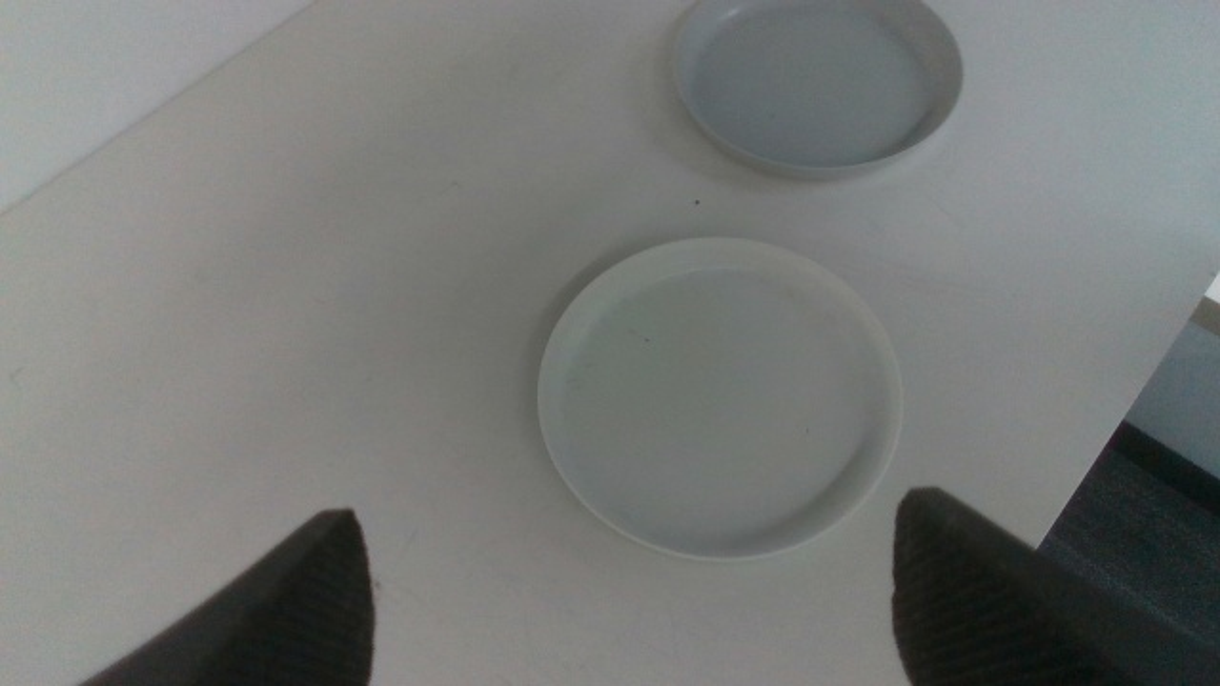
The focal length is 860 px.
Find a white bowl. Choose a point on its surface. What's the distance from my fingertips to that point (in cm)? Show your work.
Where the fingertips would meet: pixel (638, 568), depth ≈ 11.9 cm
White bowl: pixel (723, 393), depth ≈ 47.4 cm
Forward = object depth - fingertip depth = 47.4 - 11.9 = 35.5 cm
Right of the fingertips ≈ 5.9 cm
Down from the fingertips ≈ -0.4 cm
Total distance = √(forward² + right² + down²) = √(35.5² + 5.9² + (-0.4)²) = 36.0 cm
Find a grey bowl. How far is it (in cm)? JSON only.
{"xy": [818, 79], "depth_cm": 60.7}
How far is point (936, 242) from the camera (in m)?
0.525
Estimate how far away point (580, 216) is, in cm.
55.7
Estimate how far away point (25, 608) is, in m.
0.437
